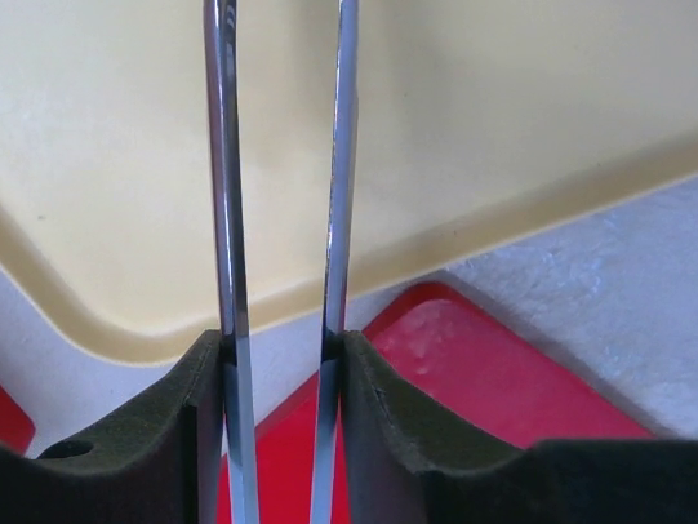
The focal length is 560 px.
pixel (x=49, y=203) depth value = 0.186 metres
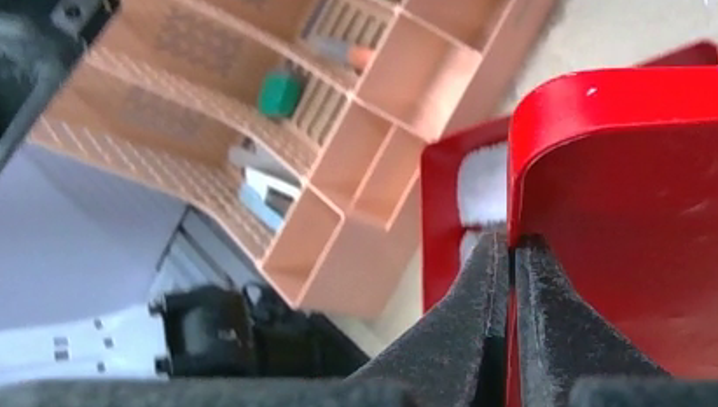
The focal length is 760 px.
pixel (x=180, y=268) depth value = 0.913 metres
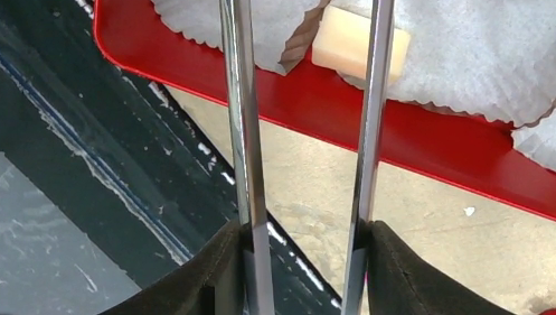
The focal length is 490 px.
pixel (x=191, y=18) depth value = 0.202 metres
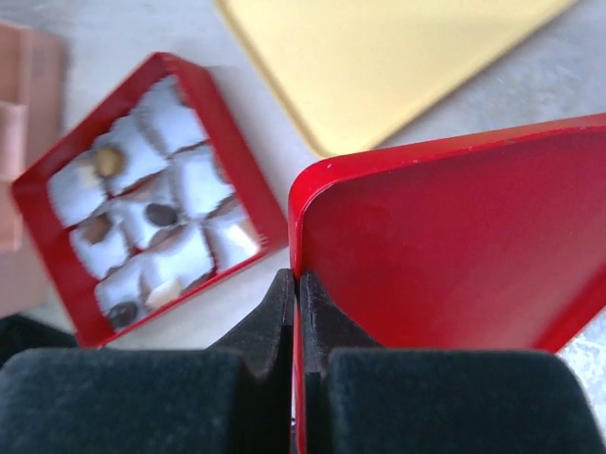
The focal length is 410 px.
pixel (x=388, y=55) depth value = 0.339 metres
